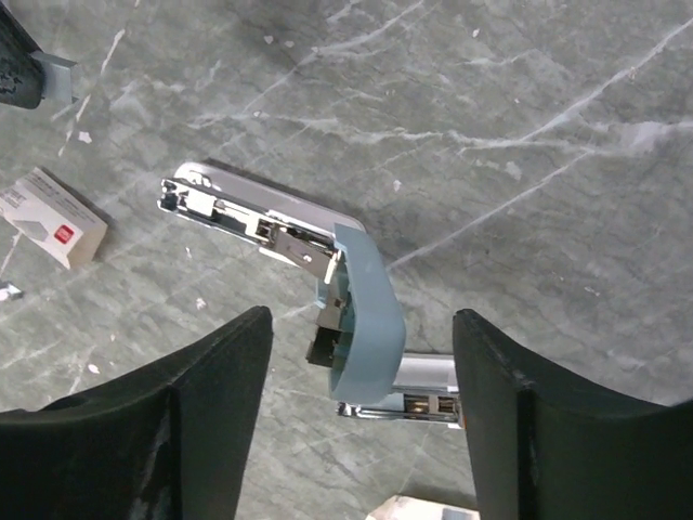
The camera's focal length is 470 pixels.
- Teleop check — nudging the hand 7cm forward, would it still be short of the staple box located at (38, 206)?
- yep
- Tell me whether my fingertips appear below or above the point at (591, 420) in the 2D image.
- above
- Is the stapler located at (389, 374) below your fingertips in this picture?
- yep
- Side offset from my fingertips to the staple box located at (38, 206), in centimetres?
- left: 18.1cm
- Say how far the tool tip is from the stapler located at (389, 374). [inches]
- roughly 0.9in
